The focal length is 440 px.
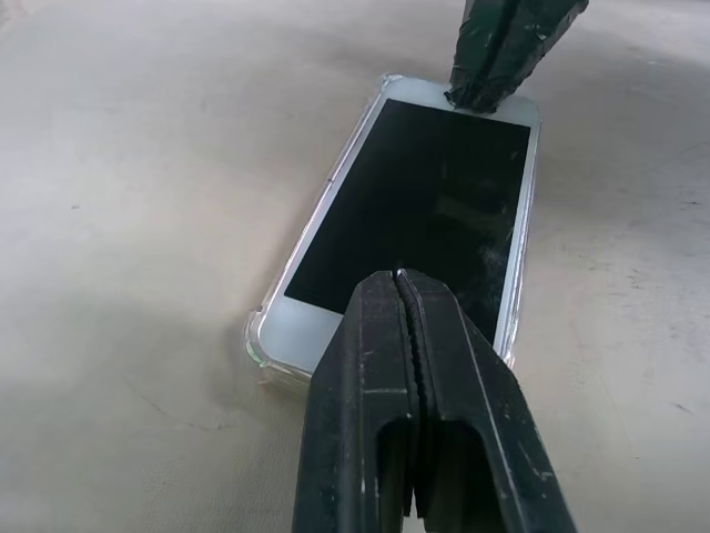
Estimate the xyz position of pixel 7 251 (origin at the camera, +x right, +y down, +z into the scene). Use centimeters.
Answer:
(-9.7, -0.5, 12.1)

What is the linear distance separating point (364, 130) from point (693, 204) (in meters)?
0.109

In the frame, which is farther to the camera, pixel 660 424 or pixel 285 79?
pixel 285 79

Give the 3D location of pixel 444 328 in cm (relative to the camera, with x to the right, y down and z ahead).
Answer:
(1.4, 0.9, 6.8)

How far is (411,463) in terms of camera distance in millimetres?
60

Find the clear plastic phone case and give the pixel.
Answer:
(253, 337)

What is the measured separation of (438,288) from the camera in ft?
0.263

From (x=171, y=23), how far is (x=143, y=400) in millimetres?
168

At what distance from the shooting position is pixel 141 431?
9.6cm

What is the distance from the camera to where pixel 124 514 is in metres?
0.086

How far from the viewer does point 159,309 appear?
11.3cm

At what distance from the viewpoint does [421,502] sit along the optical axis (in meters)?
0.064

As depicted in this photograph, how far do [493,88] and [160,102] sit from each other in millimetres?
117

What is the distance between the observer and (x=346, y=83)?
0.168m

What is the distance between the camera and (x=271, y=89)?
16.5 cm

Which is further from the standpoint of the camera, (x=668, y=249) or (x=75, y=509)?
(x=668, y=249)

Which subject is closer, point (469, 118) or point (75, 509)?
point (75, 509)

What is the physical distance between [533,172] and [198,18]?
0.160 metres
